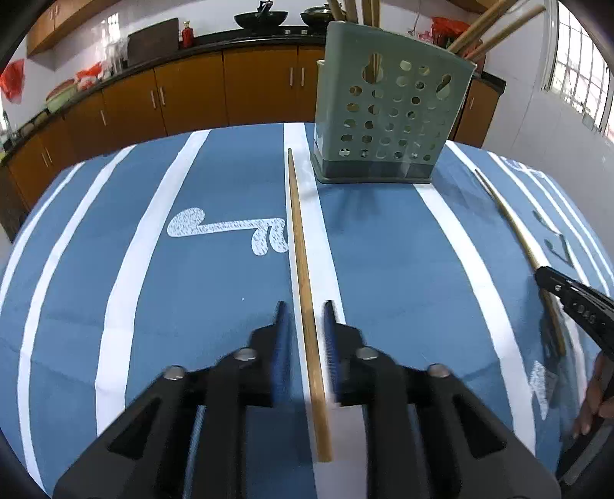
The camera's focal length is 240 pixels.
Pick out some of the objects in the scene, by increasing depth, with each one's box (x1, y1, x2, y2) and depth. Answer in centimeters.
1. wooden chopstick: [287, 149, 332, 462], 8.9 cm
2. green plastic utensil holder: [312, 22, 476, 183], 15.3 cm
3. brown wooden cabinet: [102, 69, 167, 149], 85.4 cm
4. brown wooden cabinet: [155, 53, 228, 135], 93.8 cm
5. brown wooden cabinet: [292, 46, 325, 122], 95.7 cm
6. brown wooden cabinet: [223, 46, 300, 125], 98.6 cm
7. brown wooden cabinet: [453, 79, 500, 148], 123.2 cm

